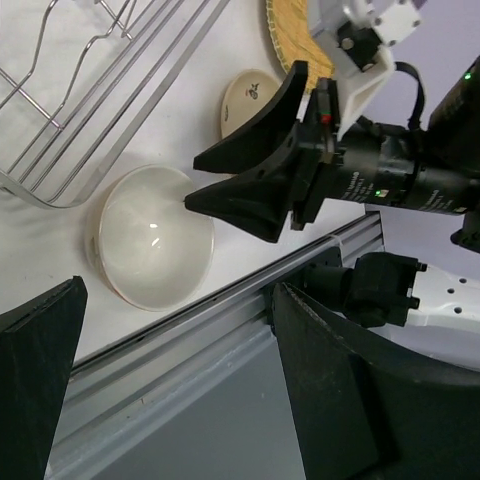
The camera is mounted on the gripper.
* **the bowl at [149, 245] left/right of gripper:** left
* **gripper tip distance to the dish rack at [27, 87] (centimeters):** 23.5
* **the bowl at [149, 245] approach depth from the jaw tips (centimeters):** 15.9
